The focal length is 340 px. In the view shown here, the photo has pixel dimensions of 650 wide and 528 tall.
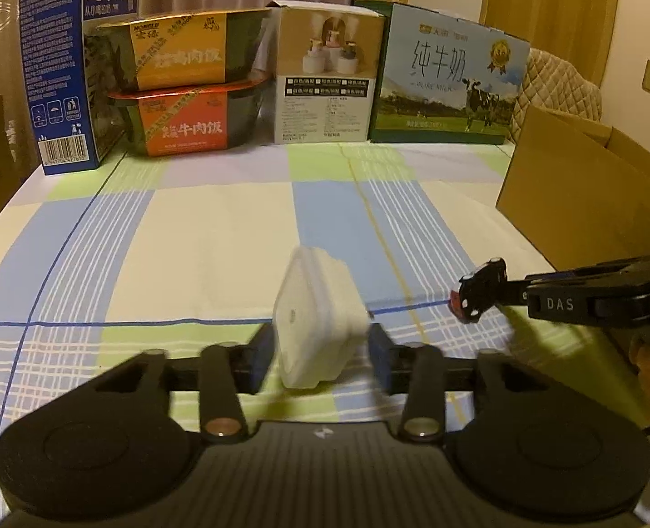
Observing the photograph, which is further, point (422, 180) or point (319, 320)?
point (422, 180)

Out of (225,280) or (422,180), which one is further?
(422,180)

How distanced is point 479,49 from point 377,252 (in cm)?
36.7

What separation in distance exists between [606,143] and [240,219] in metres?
0.485

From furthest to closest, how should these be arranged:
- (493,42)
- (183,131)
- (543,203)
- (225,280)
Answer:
1. (493,42)
2. (183,131)
3. (543,203)
4. (225,280)

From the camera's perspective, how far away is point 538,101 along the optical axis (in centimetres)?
57.1

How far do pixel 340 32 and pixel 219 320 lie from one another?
13.64 inches

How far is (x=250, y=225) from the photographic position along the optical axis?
28.8cm

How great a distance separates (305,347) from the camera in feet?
0.464

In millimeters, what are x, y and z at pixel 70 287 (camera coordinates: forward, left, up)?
(211, 198, -21)

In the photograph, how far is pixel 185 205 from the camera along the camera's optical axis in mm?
302

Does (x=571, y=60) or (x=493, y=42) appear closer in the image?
(x=493, y=42)

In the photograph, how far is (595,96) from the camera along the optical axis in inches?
22.92

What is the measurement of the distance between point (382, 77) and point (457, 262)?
0.870 feet

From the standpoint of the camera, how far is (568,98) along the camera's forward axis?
58.0 cm

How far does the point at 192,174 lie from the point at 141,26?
6.91 inches

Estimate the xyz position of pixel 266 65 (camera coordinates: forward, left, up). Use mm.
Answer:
(370, 74, 248)

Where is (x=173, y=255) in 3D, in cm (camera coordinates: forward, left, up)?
(25.1, 12.0, 0.6)

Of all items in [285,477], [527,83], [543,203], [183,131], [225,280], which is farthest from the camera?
[527,83]

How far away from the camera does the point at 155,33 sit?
0.251 meters

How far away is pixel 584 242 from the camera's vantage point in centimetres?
24.0

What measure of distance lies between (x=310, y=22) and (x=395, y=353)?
1.227 feet

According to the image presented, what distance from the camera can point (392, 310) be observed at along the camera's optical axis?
0.234m
